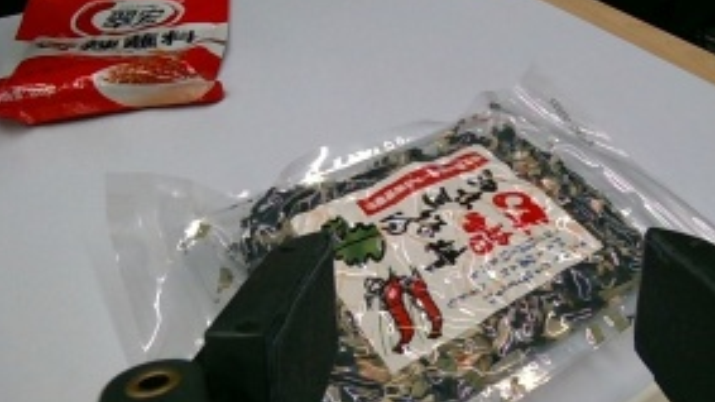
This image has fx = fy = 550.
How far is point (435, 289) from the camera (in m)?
0.247
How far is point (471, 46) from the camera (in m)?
0.426
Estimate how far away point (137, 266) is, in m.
0.245
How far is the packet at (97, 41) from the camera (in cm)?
42.7
